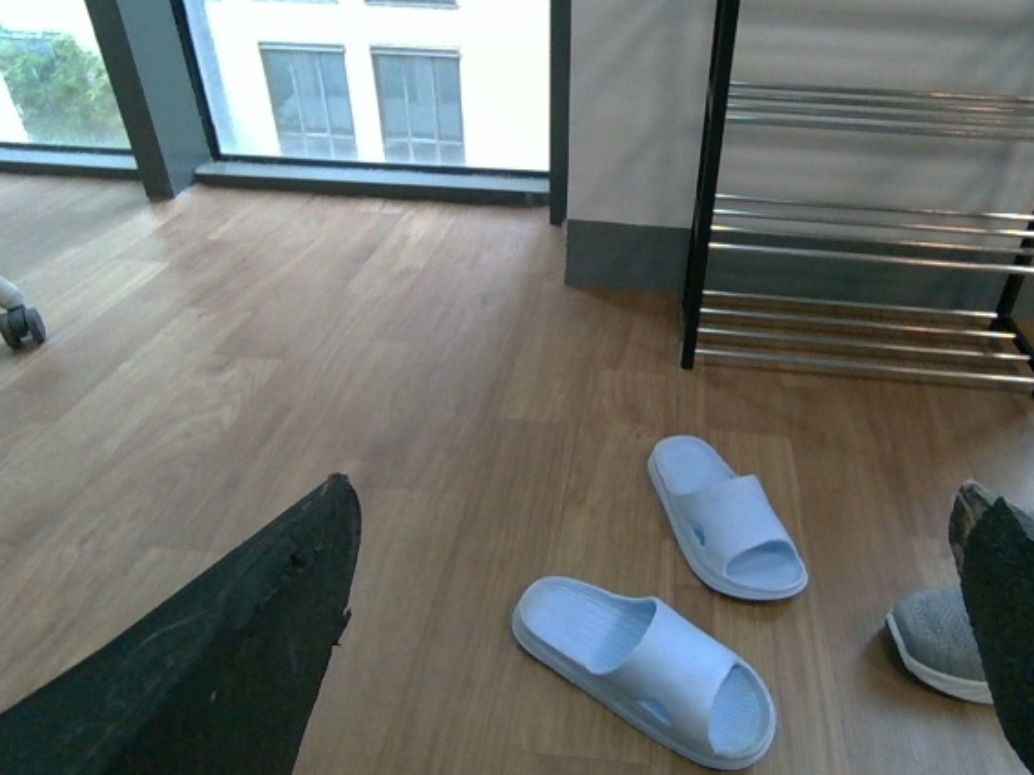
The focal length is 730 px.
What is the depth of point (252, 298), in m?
1.172
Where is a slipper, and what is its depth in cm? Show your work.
Pixel: (675, 682)
Opposite edges: (616, 713), (683, 617)
Size in the image = √((683 - 616)² + (713 - 617)²) = 117 px
Physical size ≈ 9.2 cm
Depth = focal length · physical size / size in the image = 730 · 9.2 / 117 = 57.4 cm
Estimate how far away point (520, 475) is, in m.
0.819
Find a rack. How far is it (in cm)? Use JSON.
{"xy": [951, 345], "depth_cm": 101.9}
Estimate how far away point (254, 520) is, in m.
0.763
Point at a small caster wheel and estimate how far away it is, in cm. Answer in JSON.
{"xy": [30, 329], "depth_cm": 104.6}
